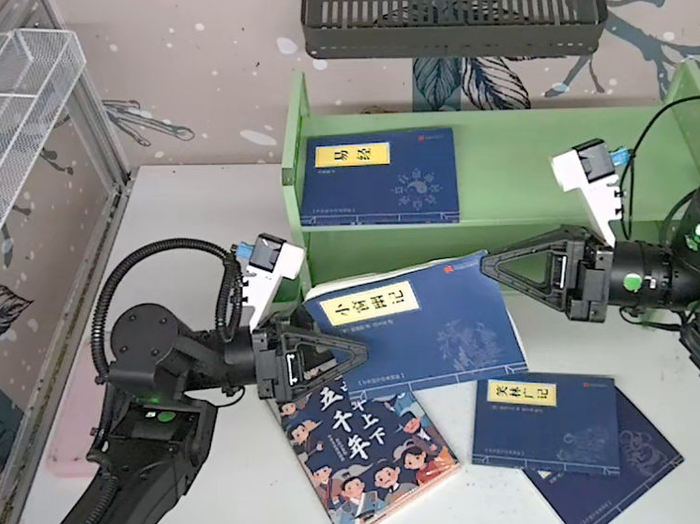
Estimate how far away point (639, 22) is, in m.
1.054
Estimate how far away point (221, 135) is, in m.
1.210
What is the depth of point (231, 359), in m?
0.632
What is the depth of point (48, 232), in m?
1.075
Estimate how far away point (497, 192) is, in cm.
81.4
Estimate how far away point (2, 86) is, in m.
0.892
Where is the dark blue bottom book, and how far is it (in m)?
(586, 501), 0.845 m
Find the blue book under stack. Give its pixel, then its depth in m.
(524, 420), 0.903 m
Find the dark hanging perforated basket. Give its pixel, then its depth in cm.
(388, 6), 107.7 cm
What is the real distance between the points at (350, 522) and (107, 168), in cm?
77.2
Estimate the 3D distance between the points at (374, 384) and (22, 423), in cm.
61.2
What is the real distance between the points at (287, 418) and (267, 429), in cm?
4.0
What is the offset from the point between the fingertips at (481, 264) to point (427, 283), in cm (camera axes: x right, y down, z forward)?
-4.7, 1.8, 2.0
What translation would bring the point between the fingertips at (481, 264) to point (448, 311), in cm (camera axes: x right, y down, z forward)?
-2.9, 4.4, 1.8
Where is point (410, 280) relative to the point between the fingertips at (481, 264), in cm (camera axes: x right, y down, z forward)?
-6.3, 1.6, 2.0
